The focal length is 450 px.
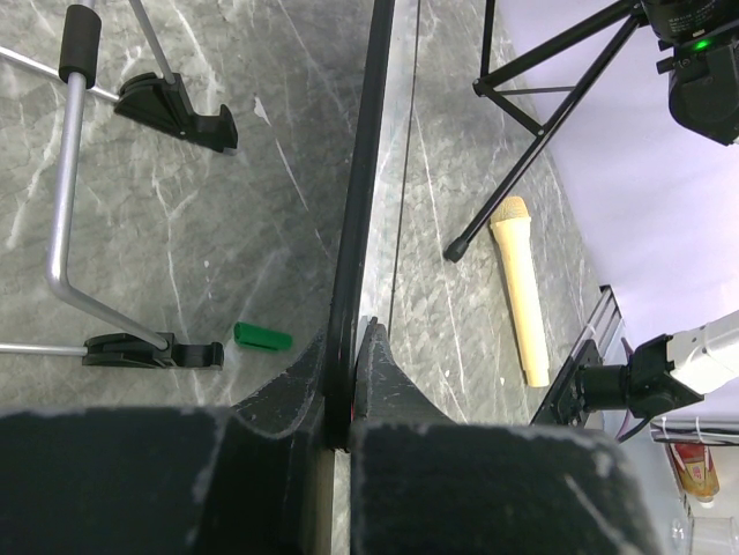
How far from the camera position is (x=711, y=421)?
0.842m

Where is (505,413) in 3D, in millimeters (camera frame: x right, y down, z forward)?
(156, 151, 513)

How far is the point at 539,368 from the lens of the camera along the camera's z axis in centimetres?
54.6

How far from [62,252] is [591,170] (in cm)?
86.5

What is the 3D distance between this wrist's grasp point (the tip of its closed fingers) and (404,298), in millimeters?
283

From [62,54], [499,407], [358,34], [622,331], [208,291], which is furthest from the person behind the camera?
[622,331]

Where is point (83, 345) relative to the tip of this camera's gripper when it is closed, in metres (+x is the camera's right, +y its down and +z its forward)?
(-0.144, 0.016, 0.086)

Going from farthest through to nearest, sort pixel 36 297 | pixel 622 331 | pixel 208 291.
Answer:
1. pixel 622 331
2. pixel 208 291
3. pixel 36 297

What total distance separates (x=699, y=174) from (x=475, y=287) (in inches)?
19.47

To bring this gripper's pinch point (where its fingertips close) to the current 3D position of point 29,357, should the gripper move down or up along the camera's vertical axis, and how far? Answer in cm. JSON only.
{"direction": "down", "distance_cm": 2.0}

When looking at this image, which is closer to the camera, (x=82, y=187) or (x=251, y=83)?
(x=82, y=187)

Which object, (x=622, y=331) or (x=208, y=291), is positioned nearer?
(x=208, y=291)

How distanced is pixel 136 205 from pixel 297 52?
0.693ft

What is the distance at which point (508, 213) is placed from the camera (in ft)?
1.793

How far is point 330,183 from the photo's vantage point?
39.0cm

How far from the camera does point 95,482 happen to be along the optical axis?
0.031 meters

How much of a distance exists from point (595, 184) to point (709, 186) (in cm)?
17.0

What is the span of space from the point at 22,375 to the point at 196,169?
0.157 meters

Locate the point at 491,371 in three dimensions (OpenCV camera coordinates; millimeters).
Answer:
(140, 103, 510)

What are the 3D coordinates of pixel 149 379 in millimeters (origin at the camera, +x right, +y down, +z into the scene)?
(-124, 56, 255)

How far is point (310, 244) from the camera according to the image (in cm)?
35.9

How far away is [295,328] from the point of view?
0.333 meters

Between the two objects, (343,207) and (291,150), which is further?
(343,207)

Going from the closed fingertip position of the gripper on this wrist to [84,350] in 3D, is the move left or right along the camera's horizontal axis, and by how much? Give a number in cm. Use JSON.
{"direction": "left", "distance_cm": 14.1}

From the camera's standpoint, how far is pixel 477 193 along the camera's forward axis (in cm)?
57.0

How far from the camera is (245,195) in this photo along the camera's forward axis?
1.069 ft

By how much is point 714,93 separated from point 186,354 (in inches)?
16.23
